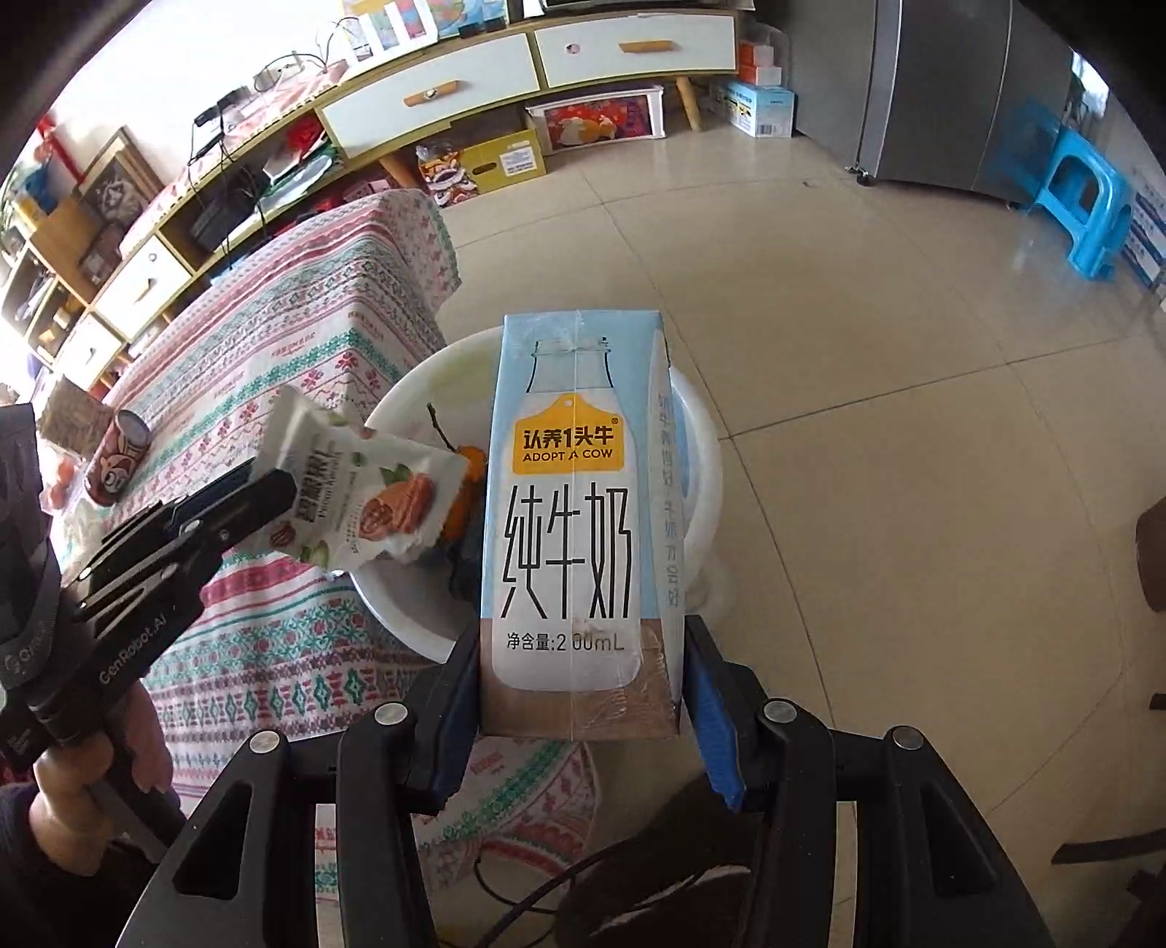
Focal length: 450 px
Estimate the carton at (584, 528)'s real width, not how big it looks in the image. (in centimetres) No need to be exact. 5 cm
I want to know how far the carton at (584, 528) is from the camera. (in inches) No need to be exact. 4 in from the camera.
